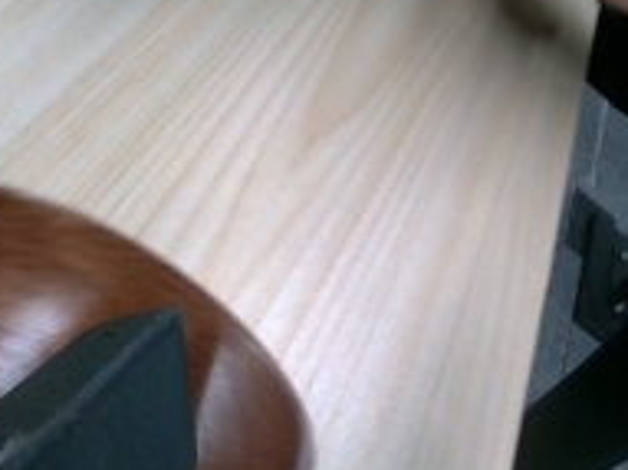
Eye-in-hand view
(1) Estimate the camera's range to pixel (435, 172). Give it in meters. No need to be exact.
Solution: Around 0.17 m.
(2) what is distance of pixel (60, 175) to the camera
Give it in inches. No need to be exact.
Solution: Roughly 5 in.
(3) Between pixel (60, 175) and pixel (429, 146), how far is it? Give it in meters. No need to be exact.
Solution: 0.08 m
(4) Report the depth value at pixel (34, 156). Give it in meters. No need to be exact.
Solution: It's roughly 0.12 m from the lens.
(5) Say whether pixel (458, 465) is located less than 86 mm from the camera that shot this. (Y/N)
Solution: N
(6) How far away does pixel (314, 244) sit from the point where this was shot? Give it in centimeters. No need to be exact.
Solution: The camera is 14 cm from pixel (314, 244).
